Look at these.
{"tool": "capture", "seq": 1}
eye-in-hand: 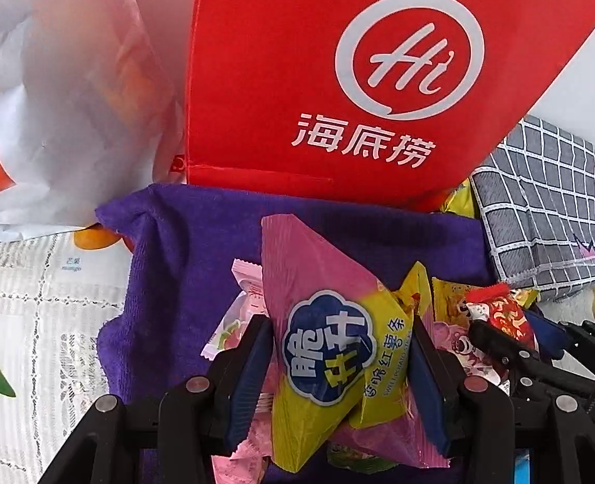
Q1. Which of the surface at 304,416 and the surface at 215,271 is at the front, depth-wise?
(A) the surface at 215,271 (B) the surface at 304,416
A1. B

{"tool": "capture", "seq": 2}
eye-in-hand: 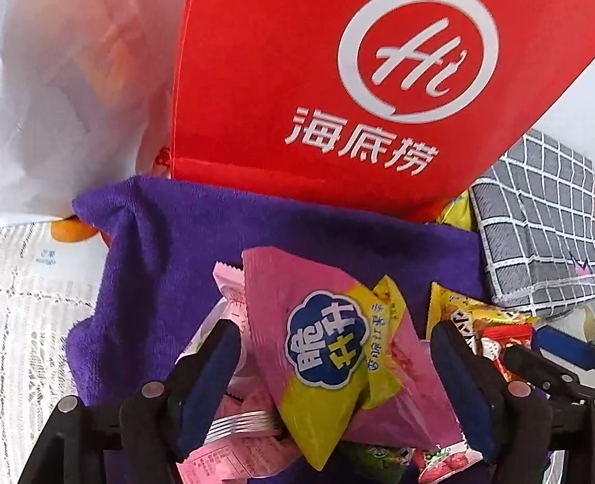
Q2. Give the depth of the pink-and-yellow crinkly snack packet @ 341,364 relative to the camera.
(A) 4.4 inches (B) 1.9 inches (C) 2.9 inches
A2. A

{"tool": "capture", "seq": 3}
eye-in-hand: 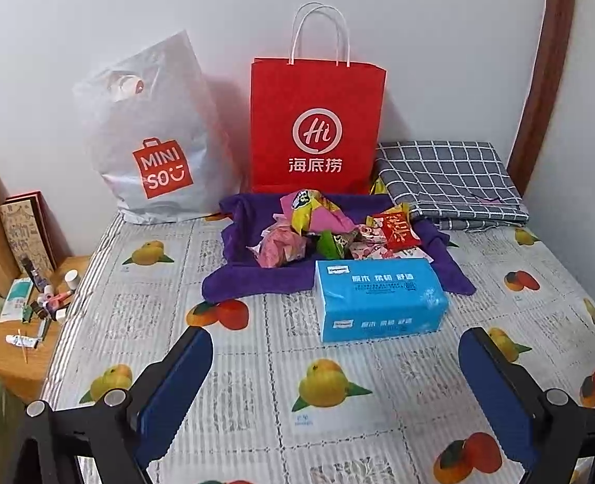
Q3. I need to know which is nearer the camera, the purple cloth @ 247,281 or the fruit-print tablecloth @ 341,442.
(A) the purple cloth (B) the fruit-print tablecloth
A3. B

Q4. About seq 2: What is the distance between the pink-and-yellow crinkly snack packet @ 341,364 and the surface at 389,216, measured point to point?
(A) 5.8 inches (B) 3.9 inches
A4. A

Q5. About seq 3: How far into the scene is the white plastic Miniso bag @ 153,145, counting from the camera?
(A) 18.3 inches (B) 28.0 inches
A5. A

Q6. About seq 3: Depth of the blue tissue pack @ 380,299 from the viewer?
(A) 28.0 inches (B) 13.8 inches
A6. B

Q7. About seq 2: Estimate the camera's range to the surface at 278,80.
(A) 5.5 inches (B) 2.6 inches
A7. A

